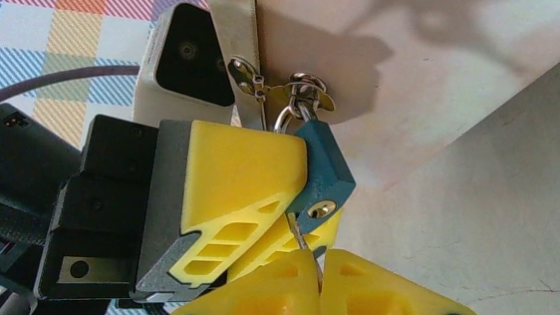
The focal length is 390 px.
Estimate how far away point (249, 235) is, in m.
0.116
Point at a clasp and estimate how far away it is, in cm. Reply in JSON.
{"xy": [298, 91], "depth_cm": 12.4}
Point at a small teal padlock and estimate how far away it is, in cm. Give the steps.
Position in the image: (323, 167)
Edge pixels: (317, 227), (329, 127)
Span in pixels = sqrt((329 - 317)**2 + (227 - 127)**2) = 101 px
Real span ~ 3.0 cm
Depth = focal length * real span / span in pixels = 390 * 3.0 / 101 = 11.6 cm
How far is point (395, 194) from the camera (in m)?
0.344
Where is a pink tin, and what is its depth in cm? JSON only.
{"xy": [418, 3], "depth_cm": 8.0}
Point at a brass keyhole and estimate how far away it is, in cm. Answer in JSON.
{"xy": [320, 208], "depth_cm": 11.2}
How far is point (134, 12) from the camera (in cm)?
76.4
